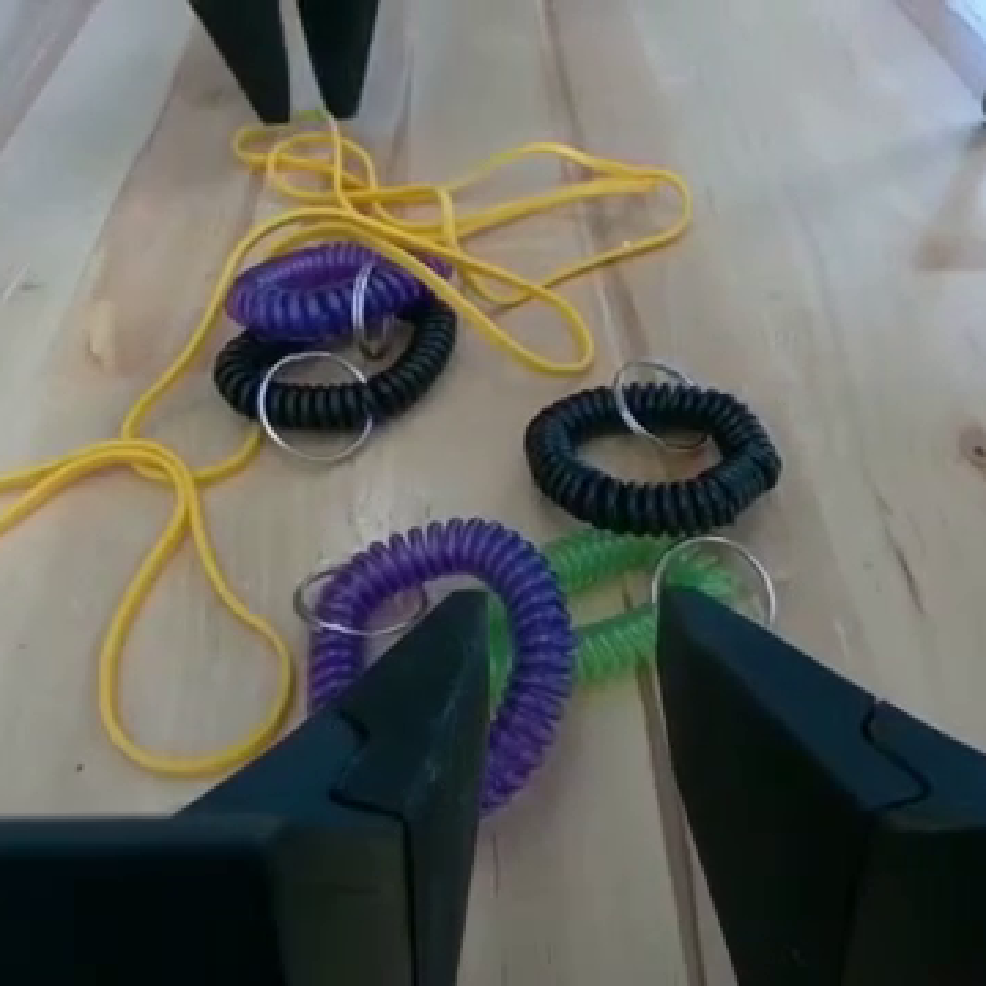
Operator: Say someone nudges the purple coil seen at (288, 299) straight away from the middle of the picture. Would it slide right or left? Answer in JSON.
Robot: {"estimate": "left"}
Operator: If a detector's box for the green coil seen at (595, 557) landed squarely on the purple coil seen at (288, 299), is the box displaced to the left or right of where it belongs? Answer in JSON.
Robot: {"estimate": "left"}
